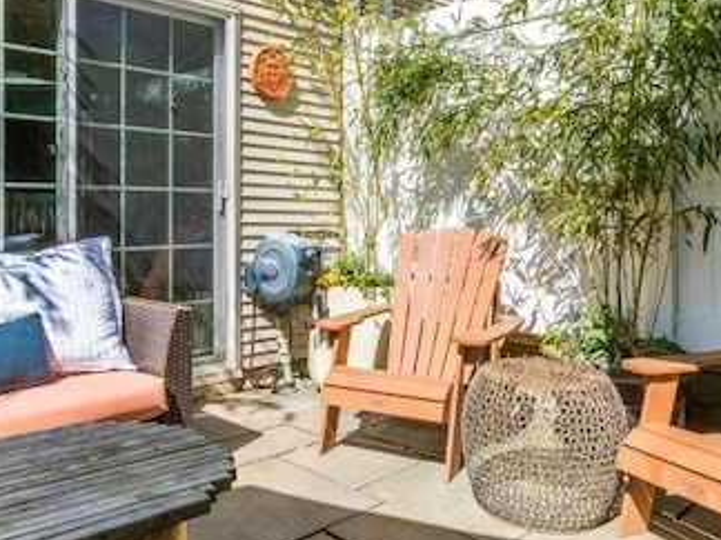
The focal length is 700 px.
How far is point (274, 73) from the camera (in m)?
4.035
